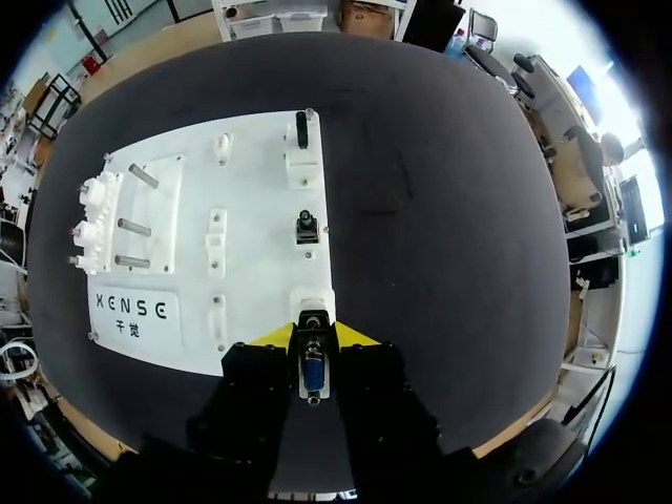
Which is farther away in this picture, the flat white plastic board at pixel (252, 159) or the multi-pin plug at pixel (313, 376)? flat white plastic board
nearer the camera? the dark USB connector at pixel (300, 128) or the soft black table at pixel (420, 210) dark USB connector
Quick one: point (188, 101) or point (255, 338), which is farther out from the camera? point (188, 101)
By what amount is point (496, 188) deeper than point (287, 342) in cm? 13
